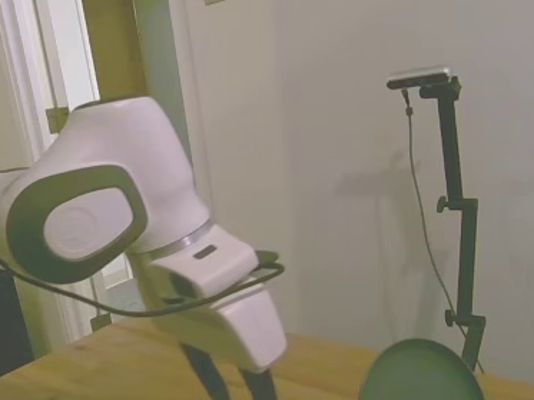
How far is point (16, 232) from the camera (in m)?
0.429
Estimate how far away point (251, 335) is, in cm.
48.2
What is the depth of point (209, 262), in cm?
48.6
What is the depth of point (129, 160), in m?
0.471
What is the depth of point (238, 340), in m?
0.484
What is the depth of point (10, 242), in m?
0.437
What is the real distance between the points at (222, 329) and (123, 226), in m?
0.131
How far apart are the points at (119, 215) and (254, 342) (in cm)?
15.6
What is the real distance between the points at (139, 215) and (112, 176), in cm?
3.8
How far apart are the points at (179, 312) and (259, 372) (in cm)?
10.0
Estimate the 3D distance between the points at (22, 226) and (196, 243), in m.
0.151
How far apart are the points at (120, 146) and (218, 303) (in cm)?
15.4
